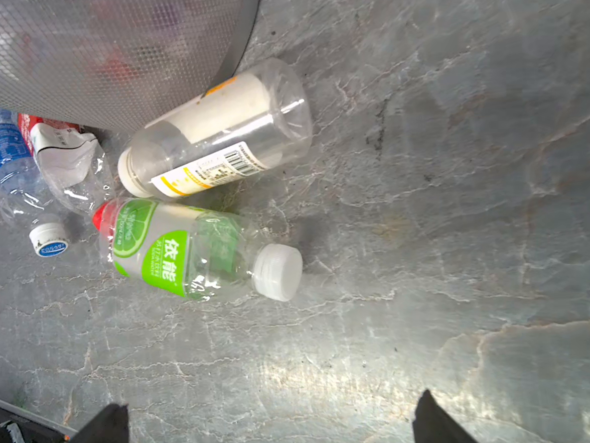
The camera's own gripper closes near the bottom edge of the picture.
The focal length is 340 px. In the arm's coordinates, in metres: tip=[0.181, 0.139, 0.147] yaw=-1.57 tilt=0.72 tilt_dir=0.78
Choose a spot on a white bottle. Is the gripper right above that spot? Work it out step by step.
White bottle: pixel (216, 138)
Where the gripper would land: (380, 319)
Gap right in the image: about -0.086 m
Gap up in the image: about 0.106 m
Image right, in the arm's axes = (cos(yaw), sin(yaw)) = (cos(-1.57), sin(-1.57)) = (0.001, -1.000)
Image up, in the arm's axes = (-sin(yaw), cos(yaw)) = (1.000, 0.001)
Move = gap right * image right + gap up * image up = -0.086 * (0.001, -1.000) + 0.106 * (1.000, 0.001) = (0.106, 0.086) m
Goal = tip + move = (0.181, 0.139) + (0.106, 0.086) = (0.287, 0.225) m
Distance to move = sqrt(0.106^2 + 0.086^2) = 0.136 m
Lined up (within 0.02 m)? 0.136 >= 0.02, so no
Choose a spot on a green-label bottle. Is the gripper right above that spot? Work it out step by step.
Green-label bottle: pixel (180, 257)
Where the gripper would land: (380, 319)
Gap right in the image: about -0.115 m
Gap up in the image: about 0.036 m
Image right, in the arm's axes = (cos(yaw), sin(yaw)) = (cos(-1.57), sin(-1.57)) = (0.001, -1.000)
Image up, in the arm's axes = (-sin(yaw), cos(yaw)) = (1.000, 0.001)
Move = gap right * image right + gap up * image up = -0.115 * (0.001, -1.000) + 0.036 * (1.000, 0.001) = (0.036, 0.115) m
Goal = tip + move = (0.181, 0.139) + (0.036, 0.115) = (0.217, 0.254) m
Distance to move = sqrt(0.036^2 + 0.115^2) = 0.121 m
Lined up (within 0.02 m)? 0.121 >= 0.02, so no
